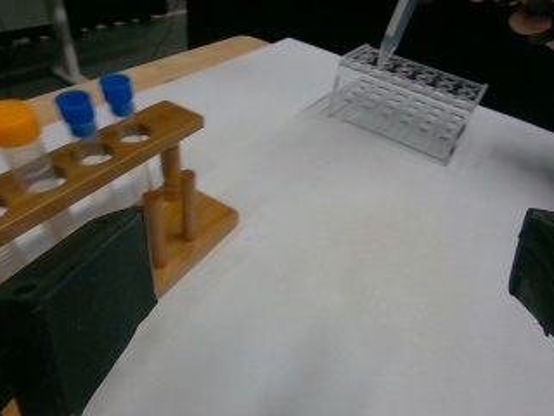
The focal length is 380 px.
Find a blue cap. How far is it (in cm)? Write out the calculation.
Pixel: (113, 82)
Edges: (105, 99), (131, 89)
Size in the image = sqrt((131 - 105)**2 + (99 - 89)**2) = 28 px
Real size ~ 1.4 cm
Depth = focal length * real size / size in the image = 380 * 1.4 / 28 = 19.0 cm
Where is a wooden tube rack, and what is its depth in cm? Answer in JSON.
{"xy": [167, 122], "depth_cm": 24.4}
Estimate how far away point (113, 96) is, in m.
0.200
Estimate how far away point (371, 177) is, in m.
0.382
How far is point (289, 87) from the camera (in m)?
0.515
